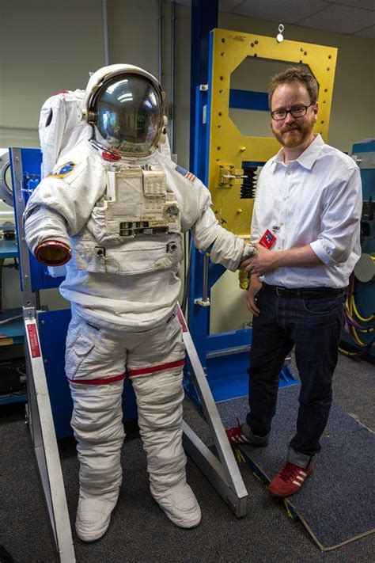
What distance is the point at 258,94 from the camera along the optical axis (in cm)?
220

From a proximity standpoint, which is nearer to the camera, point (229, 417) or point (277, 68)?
point (229, 417)

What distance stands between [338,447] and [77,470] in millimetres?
1283

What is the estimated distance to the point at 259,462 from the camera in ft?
6.19

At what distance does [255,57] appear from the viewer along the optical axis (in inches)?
79.1

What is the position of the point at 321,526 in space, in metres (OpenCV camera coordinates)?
(0.53, 0.96, 1.56)

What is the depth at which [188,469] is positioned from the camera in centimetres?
187

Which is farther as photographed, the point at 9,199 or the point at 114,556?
the point at 9,199

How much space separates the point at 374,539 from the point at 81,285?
4.79 feet

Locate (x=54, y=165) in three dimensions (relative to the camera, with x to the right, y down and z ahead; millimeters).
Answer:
(-479, -415, 1430)

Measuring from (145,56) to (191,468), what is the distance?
2.47 meters

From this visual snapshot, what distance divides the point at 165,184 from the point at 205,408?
951 mm

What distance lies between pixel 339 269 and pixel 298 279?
156mm

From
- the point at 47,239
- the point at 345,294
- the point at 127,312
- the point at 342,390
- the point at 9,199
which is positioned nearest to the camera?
the point at 47,239

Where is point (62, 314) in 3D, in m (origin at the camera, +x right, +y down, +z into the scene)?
(-0.55, 0.15, 1.74)

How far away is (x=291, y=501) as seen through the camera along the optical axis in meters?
1.66

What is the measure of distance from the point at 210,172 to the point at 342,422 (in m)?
1.55

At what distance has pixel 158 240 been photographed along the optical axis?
4.58 ft

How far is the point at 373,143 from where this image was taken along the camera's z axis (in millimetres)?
2791

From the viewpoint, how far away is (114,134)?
4.18 feet

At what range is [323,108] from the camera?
2.24 m

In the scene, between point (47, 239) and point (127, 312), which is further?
point (127, 312)

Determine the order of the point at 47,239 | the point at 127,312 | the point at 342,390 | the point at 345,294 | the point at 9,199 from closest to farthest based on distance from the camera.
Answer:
the point at 47,239, the point at 127,312, the point at 345,294, the point at 9,199, the point at 342,390
